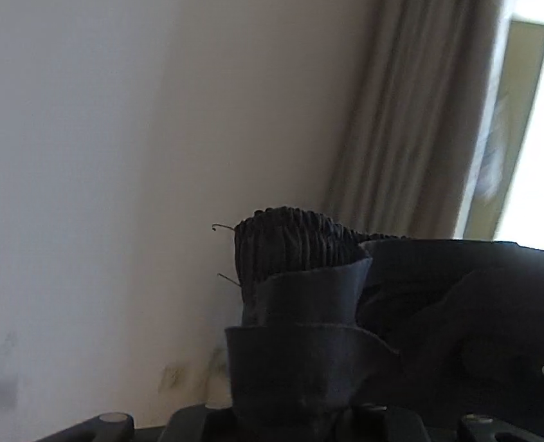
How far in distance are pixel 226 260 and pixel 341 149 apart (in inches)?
18.04

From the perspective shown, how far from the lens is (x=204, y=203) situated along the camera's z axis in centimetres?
118.5

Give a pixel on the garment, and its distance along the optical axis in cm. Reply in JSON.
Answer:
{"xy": [295, 347], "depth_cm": 9.2}

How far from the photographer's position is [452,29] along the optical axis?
42.22 inches

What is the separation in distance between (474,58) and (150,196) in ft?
2.699

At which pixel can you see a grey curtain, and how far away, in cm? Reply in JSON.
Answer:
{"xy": [424, 45], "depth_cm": 110.5}

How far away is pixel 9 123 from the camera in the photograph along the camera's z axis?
859 mm

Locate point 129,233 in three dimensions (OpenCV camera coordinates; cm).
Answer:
(-32.2, 2.3, 108.8)

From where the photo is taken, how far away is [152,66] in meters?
1.007

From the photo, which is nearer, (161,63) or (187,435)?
(187,435)

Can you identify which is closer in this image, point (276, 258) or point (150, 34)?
point (276, 258)

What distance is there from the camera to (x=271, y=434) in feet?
0.303

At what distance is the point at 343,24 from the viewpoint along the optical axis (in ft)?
4.159

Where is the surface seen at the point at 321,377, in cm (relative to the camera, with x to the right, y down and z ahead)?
(1.0, 3.0, 9.3)

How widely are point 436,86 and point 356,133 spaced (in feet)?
0.849

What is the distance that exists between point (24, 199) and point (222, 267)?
0.542 meters

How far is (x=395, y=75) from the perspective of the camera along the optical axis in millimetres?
1178

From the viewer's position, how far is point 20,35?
822mm

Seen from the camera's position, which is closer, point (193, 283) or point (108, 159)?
point (108, 159)
